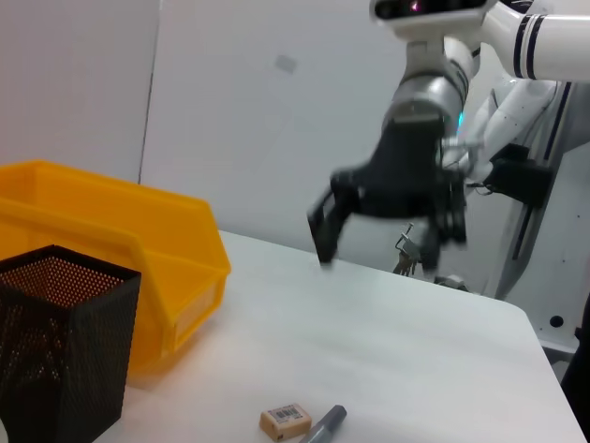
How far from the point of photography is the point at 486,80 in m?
2.33

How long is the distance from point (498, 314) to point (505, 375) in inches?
7.05

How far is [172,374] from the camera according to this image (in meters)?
0.47

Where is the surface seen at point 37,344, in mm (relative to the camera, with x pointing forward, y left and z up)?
(317, 142, -68)

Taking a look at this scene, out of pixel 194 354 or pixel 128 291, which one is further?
pixel 194 354

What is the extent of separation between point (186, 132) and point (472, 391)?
0.55 meters

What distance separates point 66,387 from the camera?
1.060 ft

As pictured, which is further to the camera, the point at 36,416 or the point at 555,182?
the point at 555,182

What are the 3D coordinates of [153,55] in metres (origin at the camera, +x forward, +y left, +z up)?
(0.842, 0.208, 0.244)

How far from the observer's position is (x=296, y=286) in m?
0.71

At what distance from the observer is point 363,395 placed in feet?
1.61

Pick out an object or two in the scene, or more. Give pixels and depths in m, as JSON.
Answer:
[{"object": "trash can", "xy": [172, 241], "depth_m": 0.544}, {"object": "pen holder", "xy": [61, 343], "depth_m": 0.313}, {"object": "eraser", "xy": [285, 420], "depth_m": 0.410}]

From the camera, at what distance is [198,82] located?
2.773ft

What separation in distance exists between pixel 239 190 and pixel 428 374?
0.44 m

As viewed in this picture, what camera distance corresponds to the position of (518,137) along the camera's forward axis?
6.164 feet

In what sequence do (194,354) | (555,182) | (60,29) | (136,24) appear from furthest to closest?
(555,182) → (136,24) → (60,29) → (194,354)

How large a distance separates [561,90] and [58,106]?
5.476 ft

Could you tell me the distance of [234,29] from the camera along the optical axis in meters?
0.82
